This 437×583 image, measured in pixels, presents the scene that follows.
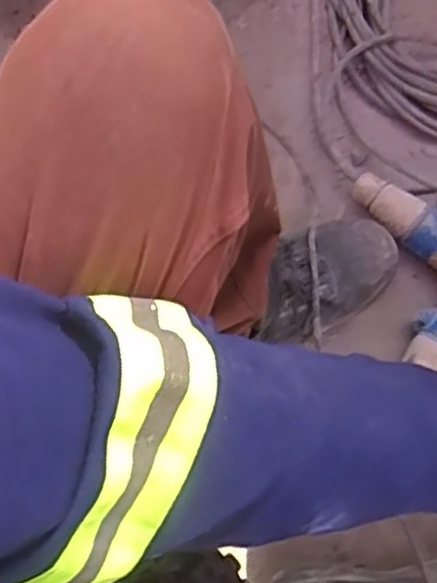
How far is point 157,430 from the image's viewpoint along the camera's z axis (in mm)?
279

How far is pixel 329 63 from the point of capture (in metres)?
0.859

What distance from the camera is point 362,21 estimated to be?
861 millimetres

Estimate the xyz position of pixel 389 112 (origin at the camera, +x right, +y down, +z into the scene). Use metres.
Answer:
(0.205, -0.217, 0.841)

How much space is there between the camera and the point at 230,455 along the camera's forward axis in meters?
0.310

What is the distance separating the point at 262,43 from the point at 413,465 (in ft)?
2.169

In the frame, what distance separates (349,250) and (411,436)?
403 millimetres

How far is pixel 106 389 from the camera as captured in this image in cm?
25.7

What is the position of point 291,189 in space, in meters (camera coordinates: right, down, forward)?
(0.085, -0.121, 0.820)

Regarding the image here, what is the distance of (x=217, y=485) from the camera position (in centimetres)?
30.7

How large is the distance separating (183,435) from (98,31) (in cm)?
16.6

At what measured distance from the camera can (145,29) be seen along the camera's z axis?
0.889 feet

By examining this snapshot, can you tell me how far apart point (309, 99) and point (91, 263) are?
0.607m

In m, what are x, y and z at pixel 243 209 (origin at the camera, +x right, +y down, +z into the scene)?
(0.012, -0.042, 0.348)

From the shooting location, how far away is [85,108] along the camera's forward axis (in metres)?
0.272

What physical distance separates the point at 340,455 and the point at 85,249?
0.149 meters

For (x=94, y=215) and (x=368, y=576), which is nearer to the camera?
(x=94, y=215)

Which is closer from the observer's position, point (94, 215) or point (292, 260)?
point (94, 215)

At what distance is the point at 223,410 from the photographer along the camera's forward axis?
12.19 inches

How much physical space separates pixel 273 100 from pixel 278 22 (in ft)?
0.372
